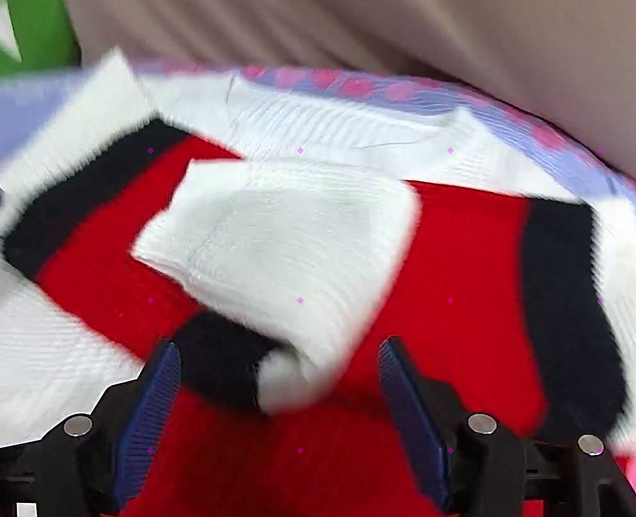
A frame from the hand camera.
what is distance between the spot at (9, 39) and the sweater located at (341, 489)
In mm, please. around 683 mm
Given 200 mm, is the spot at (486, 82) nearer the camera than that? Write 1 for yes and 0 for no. 0
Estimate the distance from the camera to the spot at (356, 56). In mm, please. around 406 mm
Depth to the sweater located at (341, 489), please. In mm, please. around 134 mm
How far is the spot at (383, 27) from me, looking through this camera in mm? around 357 mm
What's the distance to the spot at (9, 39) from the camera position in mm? around 398 mm
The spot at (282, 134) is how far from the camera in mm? around 260 mm
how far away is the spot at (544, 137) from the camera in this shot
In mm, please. around 316 mm
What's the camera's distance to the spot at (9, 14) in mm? around 379 mm
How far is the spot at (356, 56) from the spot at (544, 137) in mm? around 222 mm
